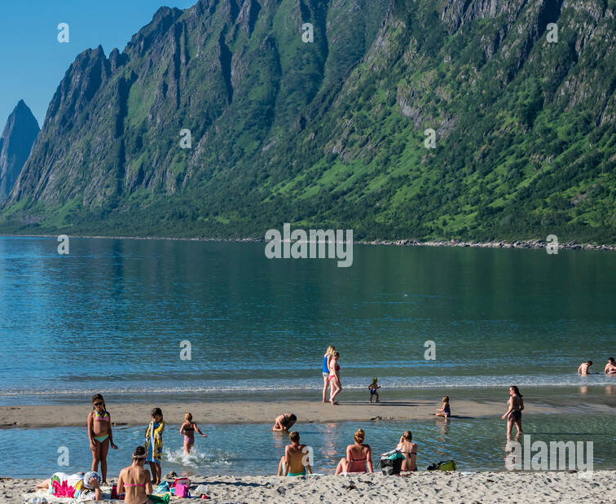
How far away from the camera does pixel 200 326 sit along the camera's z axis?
6919 centimetres

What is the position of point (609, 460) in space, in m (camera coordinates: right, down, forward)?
(10.42, 7.21, 27.93)

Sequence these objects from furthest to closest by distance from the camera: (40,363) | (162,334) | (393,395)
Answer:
(162,334)
(40,363)
(393,395)

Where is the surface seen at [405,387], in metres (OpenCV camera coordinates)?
(5.14, 7.16, 42.90)

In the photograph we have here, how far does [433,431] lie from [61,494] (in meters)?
16.4

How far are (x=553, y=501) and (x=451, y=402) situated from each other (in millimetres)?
17662

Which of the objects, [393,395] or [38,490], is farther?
[393,395]

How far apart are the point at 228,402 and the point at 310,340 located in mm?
21695

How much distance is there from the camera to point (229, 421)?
34.7 metres

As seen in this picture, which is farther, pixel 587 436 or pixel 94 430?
pixel 587 436

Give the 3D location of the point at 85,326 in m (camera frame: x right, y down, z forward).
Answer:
(-18.90, 6.39, 69.13)

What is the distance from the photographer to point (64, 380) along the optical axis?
4586cm

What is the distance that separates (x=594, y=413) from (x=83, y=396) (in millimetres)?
24523

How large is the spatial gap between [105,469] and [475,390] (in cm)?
2357

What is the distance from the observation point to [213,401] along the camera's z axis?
3956 centimetres

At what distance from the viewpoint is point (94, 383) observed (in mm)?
45166

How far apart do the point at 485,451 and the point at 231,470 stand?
30.4 ft

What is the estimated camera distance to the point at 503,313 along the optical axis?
76.7 metres

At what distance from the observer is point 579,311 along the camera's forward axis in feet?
256

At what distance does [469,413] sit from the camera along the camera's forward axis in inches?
1418

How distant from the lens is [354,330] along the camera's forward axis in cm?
6555

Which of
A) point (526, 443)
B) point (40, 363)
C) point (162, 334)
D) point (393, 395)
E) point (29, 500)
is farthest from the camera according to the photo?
point (162, 334)
